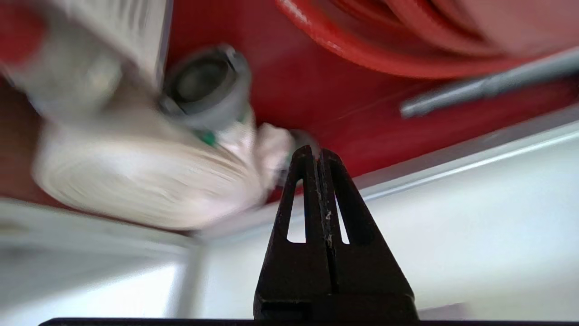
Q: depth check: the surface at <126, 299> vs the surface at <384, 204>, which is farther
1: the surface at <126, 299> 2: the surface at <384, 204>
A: 1
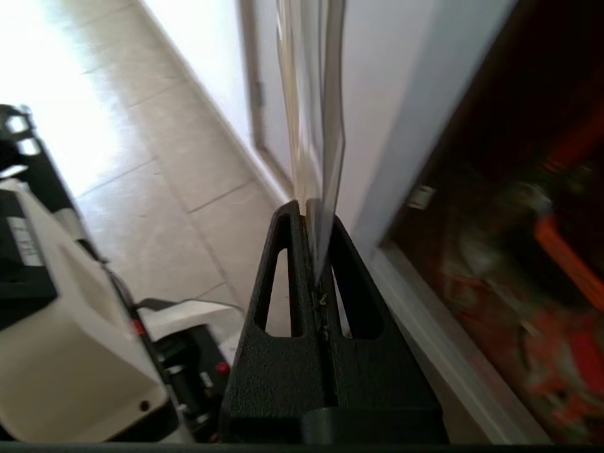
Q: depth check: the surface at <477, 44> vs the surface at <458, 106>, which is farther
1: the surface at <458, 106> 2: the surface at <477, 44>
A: 1
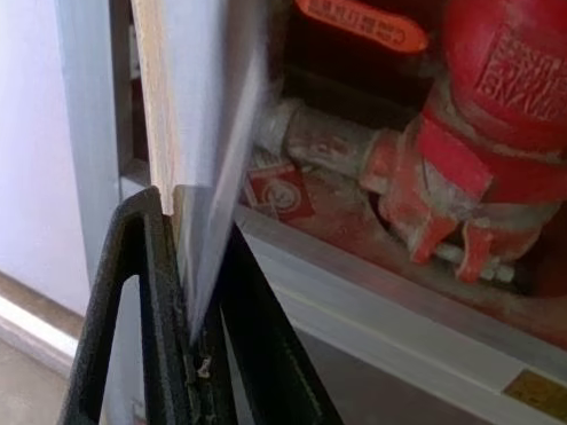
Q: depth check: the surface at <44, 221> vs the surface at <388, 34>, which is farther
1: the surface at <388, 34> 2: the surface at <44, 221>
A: 2
